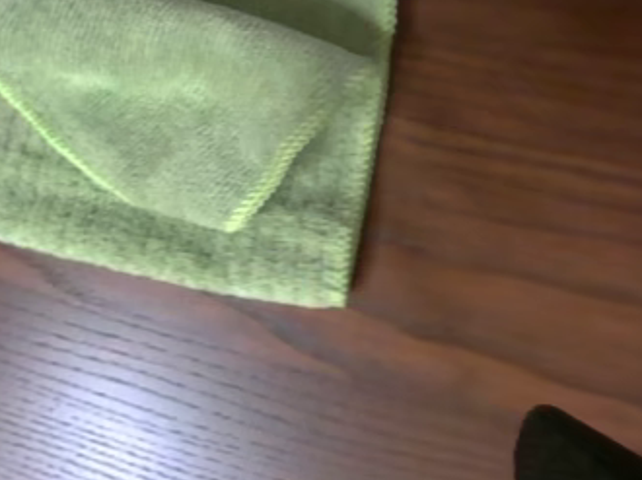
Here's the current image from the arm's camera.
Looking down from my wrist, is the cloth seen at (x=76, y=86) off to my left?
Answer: yep
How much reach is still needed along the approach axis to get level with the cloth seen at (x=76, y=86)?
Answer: 150 mm.
